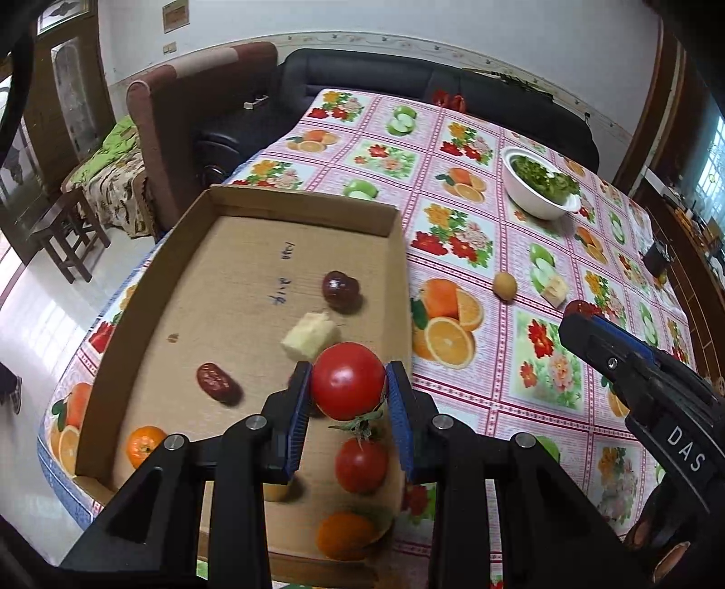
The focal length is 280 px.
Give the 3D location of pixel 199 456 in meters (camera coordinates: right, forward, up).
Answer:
(-0.046, 0.067, -0.049)

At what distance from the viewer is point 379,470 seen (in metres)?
0.134

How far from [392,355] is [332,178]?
251mm

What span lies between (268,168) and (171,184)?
106.5cm

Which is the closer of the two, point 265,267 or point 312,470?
point 312,470

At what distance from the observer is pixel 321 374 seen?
0.109m

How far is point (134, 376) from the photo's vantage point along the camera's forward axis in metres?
0.168

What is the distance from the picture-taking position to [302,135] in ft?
1.359

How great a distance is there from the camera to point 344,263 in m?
0.256

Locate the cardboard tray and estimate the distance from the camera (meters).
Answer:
(254,211), 0.277 meters

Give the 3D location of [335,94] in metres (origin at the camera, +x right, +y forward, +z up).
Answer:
(-0.025, 0.440, 0.395)

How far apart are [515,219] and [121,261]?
5.988ft

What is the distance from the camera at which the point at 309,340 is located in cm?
17.5

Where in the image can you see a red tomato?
(348,379)

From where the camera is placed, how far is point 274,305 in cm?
22.1

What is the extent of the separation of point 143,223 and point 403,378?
1750 millimetres

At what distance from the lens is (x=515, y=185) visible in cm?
31.8

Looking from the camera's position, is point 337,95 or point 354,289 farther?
point 337,95
